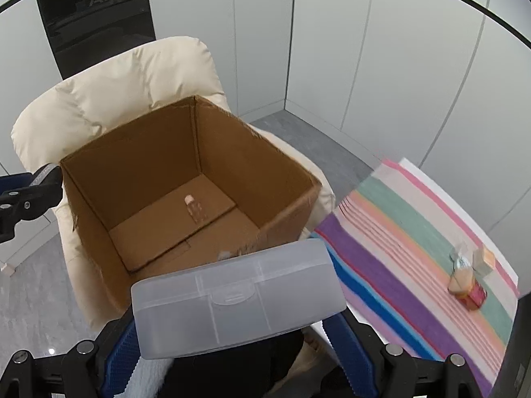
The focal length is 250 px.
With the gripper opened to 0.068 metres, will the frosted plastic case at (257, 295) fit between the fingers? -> yep
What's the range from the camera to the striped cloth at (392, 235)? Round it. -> approximately 0.45 metres
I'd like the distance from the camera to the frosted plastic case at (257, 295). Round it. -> approximately 0.08 metres
